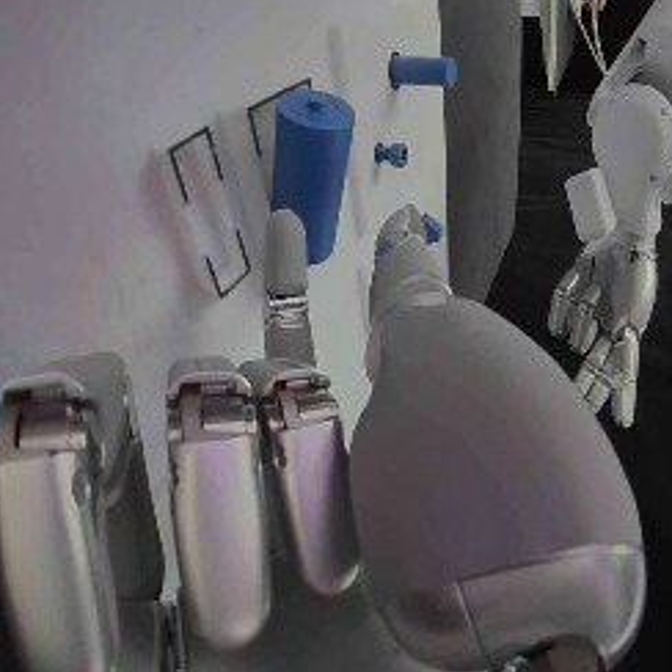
- Guess how far pixel x=252, y=9 is from the lens. (in millimetres) Tell me briefly.
- Seen from the camera, pixel x=252, y=9 lies at a depth of 140 mm.
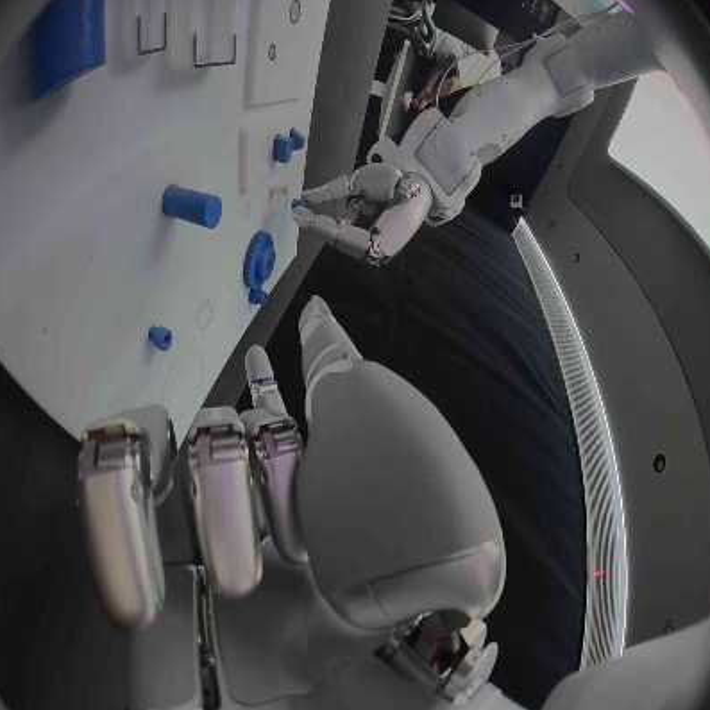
- Guess how far pixel x=503, y=387 is from the lens. (in millimetres) Tell me briefly.
- Seen from the camera, pixel x=503, y=387 lies at a depth of 1072 mm.
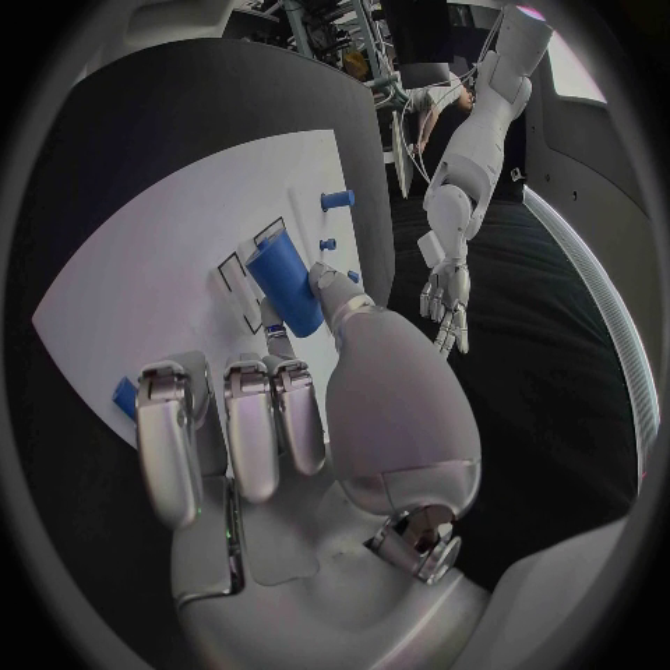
- Guess how far pixel x=180, y=338 is from the lens. (in millimetres) Tell me briefly.
- Seen from the camera, pixel x=180, y=338 lies at a depth of 108 mm.
